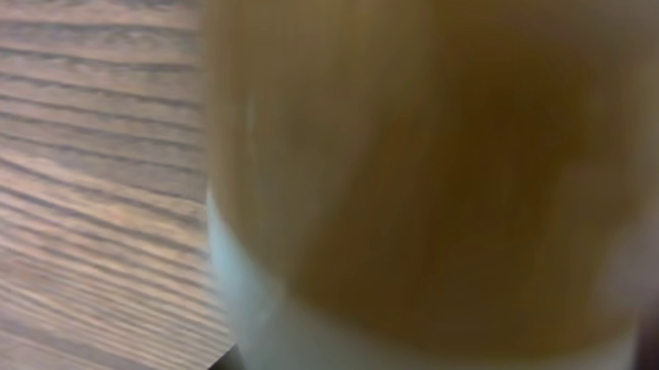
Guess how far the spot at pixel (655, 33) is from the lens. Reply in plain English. The depth of the spot at pixel (655, 33) is 0.065 meters.
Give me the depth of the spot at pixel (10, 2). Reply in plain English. Measured from the camera, the spot at pixel (10, 2) is 0.097 meters away.
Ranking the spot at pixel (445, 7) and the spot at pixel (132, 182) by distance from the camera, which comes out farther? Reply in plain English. As for the spot at pixel (445, 7) and the spot at pixel (132, 182), the farther away is the spot at pixel (132, 182).
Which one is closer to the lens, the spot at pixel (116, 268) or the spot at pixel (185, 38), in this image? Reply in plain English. Weighing the spot at pixel (116, 268) against the spot at pixel (185, 38) for camera distance, the nearer is the spot at pixel (185, 38).
